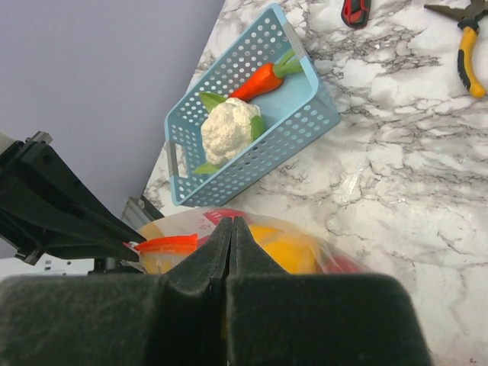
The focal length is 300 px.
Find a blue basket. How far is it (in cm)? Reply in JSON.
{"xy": [299, 112], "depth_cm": 36.7}
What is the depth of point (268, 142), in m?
0.406
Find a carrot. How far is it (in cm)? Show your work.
Location: (267, 79)
Endpoints: (258, 68), (270, 90)
Span in the image = √((270 − 258)² + (90 − 68)²) = 25 px
Real span ≈ 4.1 cm
Depth = focal length × real span / span in the image = 300 × 4.1 / 25 = 49.2 cm
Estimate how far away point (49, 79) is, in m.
0.616
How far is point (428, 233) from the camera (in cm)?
30.3
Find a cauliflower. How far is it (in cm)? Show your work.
Location: (226, 130)
Endpoints: (204, 150), (255, 105)
Span in the image = √((255 − 204)² + (150 − 105)²) = 68 px
Real span ≈ 10.9 cm
Depth = focal length × real span / span in the image = 300 × 10.9 / 68 = 48.1 cm
